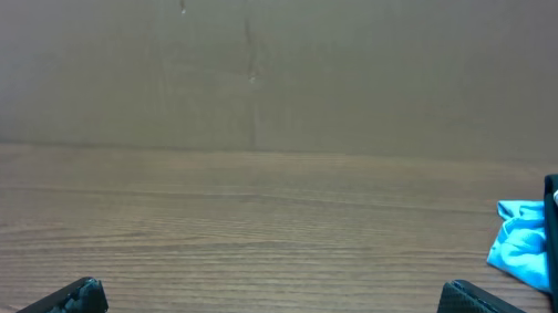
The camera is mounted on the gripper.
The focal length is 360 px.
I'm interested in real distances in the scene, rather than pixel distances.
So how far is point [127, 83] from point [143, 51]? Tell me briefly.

Point [127, 83] and point [143, 51] sit about 6.7 cm from each other.

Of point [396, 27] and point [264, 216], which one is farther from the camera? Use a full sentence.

Comparing how far point [264, 216] and point [396, 27] are from the camera, the farther is point [396, 27].

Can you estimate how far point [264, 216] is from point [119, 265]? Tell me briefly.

Straight-line distance, point [119, 265] to point [264, 216]: 17.8 cm.

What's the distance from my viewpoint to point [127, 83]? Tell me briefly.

The range from the camera to point [127, 83] is 62.5 cm.

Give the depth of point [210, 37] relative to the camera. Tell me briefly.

The camera is separated from point [210, 37] by 57.6 cm.

